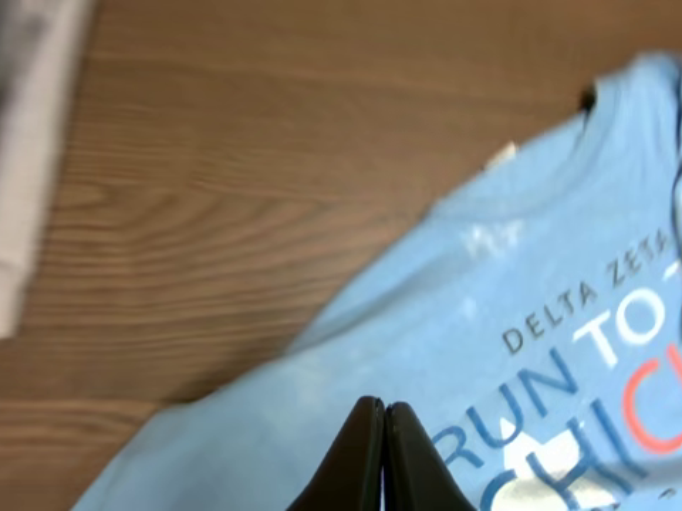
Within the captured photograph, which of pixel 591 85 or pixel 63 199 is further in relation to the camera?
pixel 591 85

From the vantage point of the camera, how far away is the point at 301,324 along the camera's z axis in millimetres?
282

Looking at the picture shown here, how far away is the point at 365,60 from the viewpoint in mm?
327

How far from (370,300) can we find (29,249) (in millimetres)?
193

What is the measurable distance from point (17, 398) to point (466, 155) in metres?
0.303

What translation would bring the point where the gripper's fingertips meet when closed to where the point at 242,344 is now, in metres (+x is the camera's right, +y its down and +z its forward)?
(-0.065, 0.018, 0.181)

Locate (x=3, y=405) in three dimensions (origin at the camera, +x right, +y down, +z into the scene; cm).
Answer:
(-17.6, 7.9, 25.8)

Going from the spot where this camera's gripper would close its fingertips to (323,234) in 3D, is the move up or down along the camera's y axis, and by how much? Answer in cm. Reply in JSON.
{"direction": "up", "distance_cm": 4.7}

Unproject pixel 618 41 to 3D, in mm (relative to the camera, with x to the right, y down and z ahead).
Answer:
(228, -176, 355)

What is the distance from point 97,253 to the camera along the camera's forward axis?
28.1 cm

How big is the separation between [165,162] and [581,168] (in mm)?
286

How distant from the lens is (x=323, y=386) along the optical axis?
274 millimetres

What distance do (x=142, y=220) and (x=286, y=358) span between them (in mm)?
119

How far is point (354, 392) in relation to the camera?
0.903ft

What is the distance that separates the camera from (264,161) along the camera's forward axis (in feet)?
0.994

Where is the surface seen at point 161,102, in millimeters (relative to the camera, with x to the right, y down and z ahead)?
(-113, -97, 306)

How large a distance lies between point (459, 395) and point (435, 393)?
0.051ft

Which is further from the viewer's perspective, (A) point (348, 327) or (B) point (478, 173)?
(B) point (478, 173)

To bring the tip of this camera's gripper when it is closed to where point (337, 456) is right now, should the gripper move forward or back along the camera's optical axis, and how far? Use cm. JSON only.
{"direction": "back", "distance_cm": 2.7}

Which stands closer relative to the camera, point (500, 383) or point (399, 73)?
point (500, 383)

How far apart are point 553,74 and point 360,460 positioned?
362 millimetres

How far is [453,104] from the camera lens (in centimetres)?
32.7

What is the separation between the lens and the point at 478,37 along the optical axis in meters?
0.342

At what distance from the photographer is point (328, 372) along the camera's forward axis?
0.276 m

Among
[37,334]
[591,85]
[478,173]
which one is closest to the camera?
[37,334]

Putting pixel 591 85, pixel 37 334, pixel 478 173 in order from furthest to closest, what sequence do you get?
pixel 591 85 > pixel 478 173 > pixel 37 334

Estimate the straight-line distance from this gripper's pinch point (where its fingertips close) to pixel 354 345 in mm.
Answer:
188
